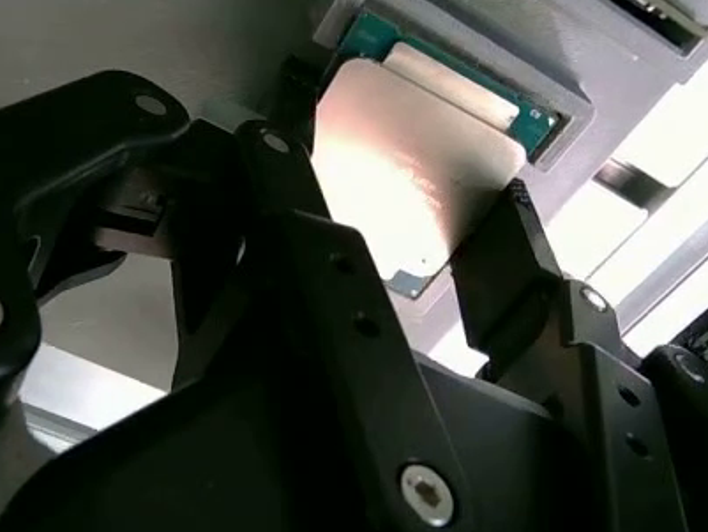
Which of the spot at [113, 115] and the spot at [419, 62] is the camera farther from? spot at [419, 62]
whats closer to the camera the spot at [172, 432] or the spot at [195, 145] spot at [172, 432]
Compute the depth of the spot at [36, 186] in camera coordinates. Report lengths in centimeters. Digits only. 8.2
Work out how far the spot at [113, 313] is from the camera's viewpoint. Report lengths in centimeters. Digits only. 18.8
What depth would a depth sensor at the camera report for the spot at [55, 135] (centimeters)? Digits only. 9.0
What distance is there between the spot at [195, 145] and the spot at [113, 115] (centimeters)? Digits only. 1.4
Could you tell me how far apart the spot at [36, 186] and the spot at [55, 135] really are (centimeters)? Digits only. 1.2
